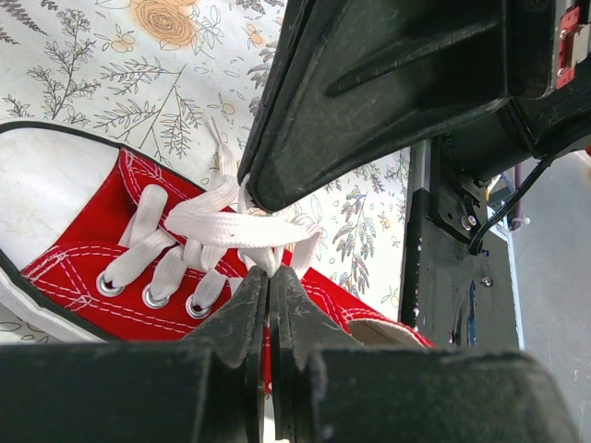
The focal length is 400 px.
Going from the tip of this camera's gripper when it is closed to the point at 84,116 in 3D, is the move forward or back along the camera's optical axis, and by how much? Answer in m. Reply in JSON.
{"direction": "forward", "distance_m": 0.062}

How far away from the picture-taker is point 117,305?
13.9cm

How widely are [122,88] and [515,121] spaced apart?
1.013 feet

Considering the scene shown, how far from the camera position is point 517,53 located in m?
0.111

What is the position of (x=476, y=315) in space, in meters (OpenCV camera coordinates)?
(0.147, 0.077, 0.328)

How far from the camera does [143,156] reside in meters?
0.180

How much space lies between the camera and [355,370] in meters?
0.032

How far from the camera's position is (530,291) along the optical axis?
395mm

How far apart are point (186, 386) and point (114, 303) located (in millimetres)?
123

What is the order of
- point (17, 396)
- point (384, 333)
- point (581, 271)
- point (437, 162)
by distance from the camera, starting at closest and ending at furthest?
point (17, 396) < point (384, 333) < point (437, 162) < point (581, 271)

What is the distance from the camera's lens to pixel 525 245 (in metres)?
0.429

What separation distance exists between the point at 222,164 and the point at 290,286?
0.494 feet

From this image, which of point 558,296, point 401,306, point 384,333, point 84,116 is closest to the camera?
point 384,333

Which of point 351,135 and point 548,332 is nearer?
point 351,135

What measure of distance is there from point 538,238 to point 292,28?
450 millimetres

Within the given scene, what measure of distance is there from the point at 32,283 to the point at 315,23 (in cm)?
12.3

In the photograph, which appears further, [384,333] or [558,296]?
[558,296]

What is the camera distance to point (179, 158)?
234mm

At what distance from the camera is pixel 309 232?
0.137m

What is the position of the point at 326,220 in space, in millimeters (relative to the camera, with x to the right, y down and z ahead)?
(21, -1, 281)

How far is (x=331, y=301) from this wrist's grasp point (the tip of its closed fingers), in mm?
41

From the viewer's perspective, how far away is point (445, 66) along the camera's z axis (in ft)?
0.392

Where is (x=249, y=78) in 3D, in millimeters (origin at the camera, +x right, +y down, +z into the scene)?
(-35, -107, 298)

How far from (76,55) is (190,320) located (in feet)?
0.580

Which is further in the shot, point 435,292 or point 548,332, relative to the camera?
point 548,332

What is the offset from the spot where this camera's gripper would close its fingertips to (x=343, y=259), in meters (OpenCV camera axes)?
(0.041, 0.006, 0.126)

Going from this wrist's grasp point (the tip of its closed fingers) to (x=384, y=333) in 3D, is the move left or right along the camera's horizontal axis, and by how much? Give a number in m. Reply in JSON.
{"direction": "right", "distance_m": 0.050}
